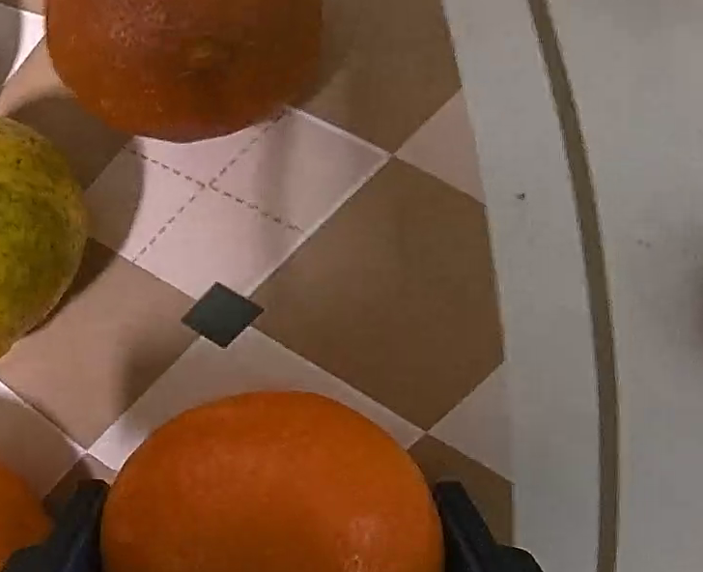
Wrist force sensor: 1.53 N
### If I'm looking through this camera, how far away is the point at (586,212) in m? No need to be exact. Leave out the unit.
0.11

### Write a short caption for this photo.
Round fruits on a brown and pale pink diamond-patterned surface, seen from a gripper's camera.

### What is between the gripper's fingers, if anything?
An orange fruit is between the gripper's two black fingers.

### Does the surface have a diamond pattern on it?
Yes, it does.

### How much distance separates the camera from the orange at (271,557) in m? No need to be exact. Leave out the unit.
0.08

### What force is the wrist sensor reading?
1.53 N

